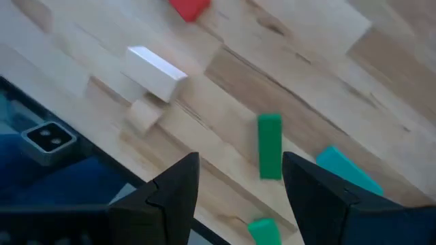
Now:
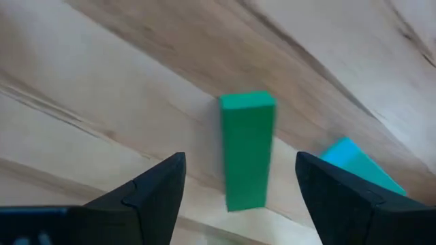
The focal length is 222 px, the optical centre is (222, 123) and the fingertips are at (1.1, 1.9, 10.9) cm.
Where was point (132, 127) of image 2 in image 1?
[220, 125]
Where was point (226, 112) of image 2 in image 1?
[259, 120]
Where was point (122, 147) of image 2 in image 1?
[214, 134]
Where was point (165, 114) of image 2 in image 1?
[235, 121]
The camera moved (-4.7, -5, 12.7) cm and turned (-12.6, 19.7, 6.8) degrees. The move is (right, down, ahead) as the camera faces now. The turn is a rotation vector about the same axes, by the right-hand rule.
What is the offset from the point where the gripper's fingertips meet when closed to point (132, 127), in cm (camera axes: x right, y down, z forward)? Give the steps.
In image 1: (220, 125)
Lens distortion: small
Corrected for the turn = (220, 125) rotated by (12.6, -19.7, -6.8) degrees = (136, 79)
Parallax in y = 79 − 127 = -48 px
Pixels from centre = 79 − 123 = -44 px
Depth = (focal length × move down − pixels from centre × move ahead) ÷ parallax = (222 × (-5) − (-44) × 12.7) ÷ (-48) = (-1110 − (-558.8)) ÷ (-48) = -551.2 ÷ (-48) = 11.5 cm
Right of the camera = (x − centre x) × depth ÷ focal length = (132 − 222) × 11.5 ÷ 222 = -4.7 cm
Down from the camera = (y − centre y) × depth ÷ focal length = (127 − 123) × 11.5 ÷ 222 = 0.2 cm
Offset = (right, down, depth) − fingertips = (-4.7, 0.2, 11.5) − (1.1, 1.9, 10.9) = (-5.8, -1.7, 0.6) cm
Is that point where the fingertips would close? no
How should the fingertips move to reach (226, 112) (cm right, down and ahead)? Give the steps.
In image 1: (259, 120)
Lens distortion: small
Corrected for the turn = (259, 120) rotated by (12.6, -19.7, -6.8) degrees = (178, 70)
Parallax in x = 178 − 226 = -48 px
Pixels from centre = 178 − 222 = -44 px
Depth = (focal length × move right − pixels from centre × move ahead) ÷ parallax = (222 × (-4.7) − (-44) × 12.7) ÷ (-48) = (-1043.4 − (-558.8)) ÷ (-48) = -484.6 ÷ (-48) = 10.1 cm
Right of the camera = (x − centre x) × depth ÷ focal length = (226 − 222) × 10.1 ÷ 222 = 0.2 cm
Down from the camera = (y − centre y) × depth ÷ focal length = (112 − 123) × 10.1 ÷ 222 = -0.5 cm
Offset = (right, down, depth) − fingertips = (0.2, -0.5, 10.1) − (1.1, 1.9, 10.9) = (-0.9, -2.4, -0.8) cm
Is that point where the fingertips would close? no
